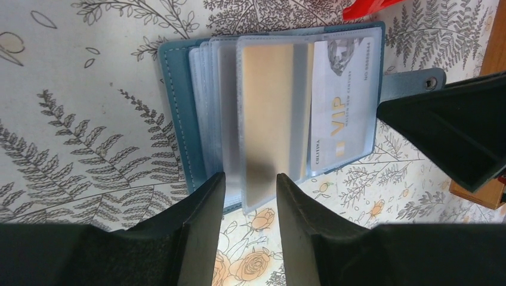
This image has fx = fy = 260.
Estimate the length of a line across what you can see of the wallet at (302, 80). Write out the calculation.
Physical span: about 9.7 cm
Endpoints: (298, 29), (312, 176)
Span in the image = sqrt((312 - 298)^2 + (176 - 29)^2) = 148 px
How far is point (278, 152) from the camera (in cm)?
15.2
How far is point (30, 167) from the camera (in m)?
0.108
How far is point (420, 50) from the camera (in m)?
0.219
